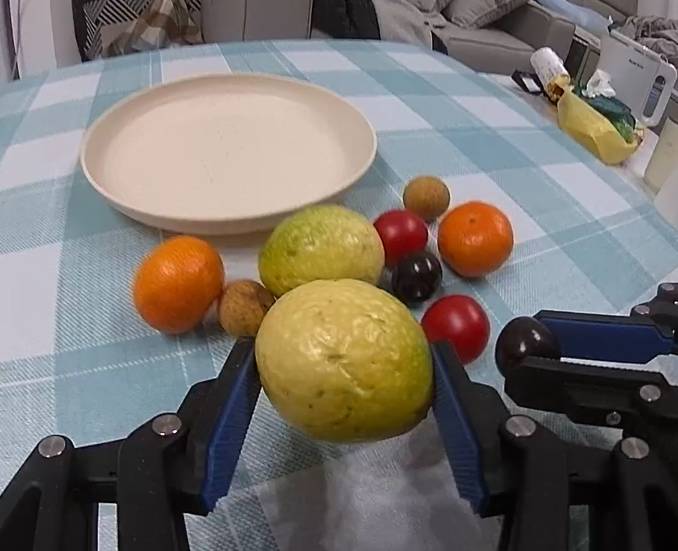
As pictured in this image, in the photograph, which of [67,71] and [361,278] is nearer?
[361,278]

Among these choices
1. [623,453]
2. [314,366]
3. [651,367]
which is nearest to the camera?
[623,453]

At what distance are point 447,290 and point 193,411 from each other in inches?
5.93

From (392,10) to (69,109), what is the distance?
38.99 inches

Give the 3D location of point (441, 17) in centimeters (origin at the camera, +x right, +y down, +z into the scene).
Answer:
(36.3, -90.5, 118.0)

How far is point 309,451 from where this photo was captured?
14.2 cm

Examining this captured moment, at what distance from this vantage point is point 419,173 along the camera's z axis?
0.928 ft

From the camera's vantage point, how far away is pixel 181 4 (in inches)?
49.12

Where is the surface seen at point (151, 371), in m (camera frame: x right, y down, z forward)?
(-0.079, 0.041, 0.154)

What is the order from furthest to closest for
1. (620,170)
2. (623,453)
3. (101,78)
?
(620,170)
(101,78)
(623,453)

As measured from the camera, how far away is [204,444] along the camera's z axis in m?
0.08

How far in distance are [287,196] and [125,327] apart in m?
0.12

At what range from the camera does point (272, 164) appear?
10.19 inches

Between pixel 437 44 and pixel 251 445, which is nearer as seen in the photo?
pixel 251 445

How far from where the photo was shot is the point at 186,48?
0.43 m

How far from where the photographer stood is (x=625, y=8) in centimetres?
210.5

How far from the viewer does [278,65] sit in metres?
0.41

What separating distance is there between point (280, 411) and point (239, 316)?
5.8cm

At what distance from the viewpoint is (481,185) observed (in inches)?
11.15

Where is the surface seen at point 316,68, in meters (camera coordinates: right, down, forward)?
(-0.026, -0.233, 0.413)

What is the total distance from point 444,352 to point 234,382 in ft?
0.20

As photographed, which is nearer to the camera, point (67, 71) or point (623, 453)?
point (623, 453)

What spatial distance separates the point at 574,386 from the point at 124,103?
321mm
